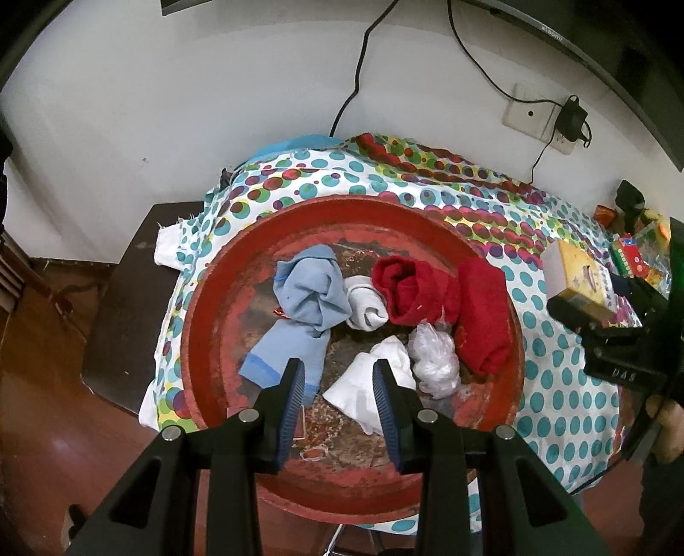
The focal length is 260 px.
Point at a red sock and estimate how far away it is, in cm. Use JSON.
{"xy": [432, 295], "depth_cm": 20.2}
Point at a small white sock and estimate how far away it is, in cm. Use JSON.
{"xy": [364, 304], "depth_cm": 20.8}
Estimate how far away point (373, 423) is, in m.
0.171
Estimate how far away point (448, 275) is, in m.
0.235
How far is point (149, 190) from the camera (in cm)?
52.3
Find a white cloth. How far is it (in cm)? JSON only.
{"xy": [364, 385], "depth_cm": 18.6}
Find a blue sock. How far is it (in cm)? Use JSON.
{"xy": [304, 308], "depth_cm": 19.6}
